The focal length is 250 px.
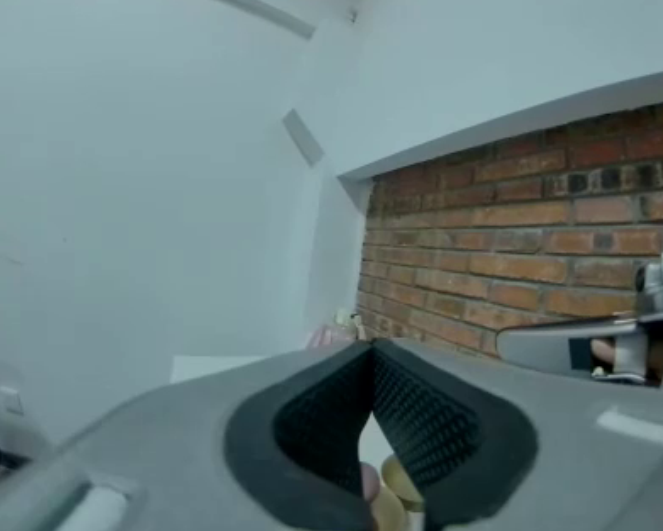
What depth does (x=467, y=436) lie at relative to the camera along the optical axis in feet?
0.190

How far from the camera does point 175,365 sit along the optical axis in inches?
26.34

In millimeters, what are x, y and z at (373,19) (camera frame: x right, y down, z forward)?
(152, -1088, 808)

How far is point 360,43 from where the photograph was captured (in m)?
0.883

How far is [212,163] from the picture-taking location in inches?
33.41

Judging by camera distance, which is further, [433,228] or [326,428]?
[433,228]

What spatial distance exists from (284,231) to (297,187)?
0.617ft

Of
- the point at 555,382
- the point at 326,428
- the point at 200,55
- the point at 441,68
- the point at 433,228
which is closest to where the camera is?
the point at 555,382

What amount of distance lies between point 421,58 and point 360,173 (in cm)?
43.2

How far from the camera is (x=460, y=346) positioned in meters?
0.576

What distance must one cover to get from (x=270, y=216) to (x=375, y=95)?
586 mm

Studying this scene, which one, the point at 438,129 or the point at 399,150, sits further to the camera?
the point at 399,150

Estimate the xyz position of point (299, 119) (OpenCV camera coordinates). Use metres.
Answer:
(-0.134, -0.535, 0.856)

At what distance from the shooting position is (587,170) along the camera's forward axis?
1.056 ft

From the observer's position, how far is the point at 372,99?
2.451ft

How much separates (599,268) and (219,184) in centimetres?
108.5

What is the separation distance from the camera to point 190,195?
2.728 ft
